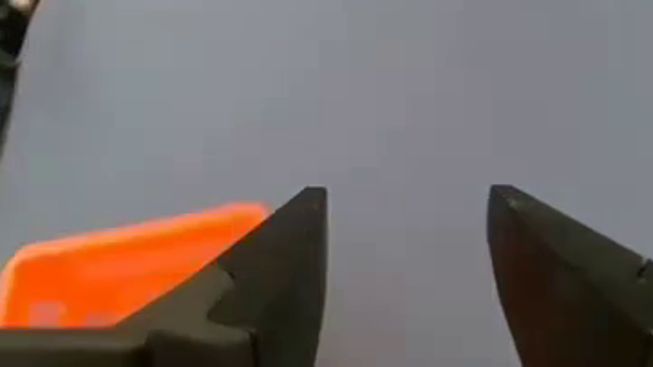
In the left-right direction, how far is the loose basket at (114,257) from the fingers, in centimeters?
Left 11.1 cm
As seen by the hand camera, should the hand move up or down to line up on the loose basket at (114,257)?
Down
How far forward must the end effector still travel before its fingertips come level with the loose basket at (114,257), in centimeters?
About 11.4 cm
